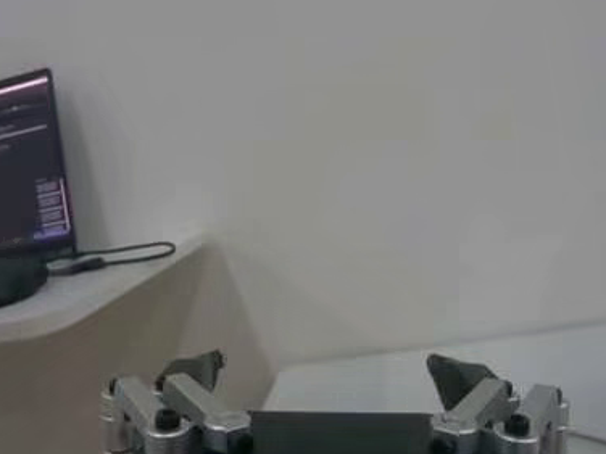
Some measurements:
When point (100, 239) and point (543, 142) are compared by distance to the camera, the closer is point (543, 142).
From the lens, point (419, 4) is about 64.6 cm away.
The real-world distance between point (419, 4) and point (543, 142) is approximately 22.5 cm.
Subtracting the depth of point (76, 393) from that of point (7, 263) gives -31.8 cm.
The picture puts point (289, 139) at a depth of 69.0 cm.
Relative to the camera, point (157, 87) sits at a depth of 70.9 cm.
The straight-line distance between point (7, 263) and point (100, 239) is 28.6 cm.
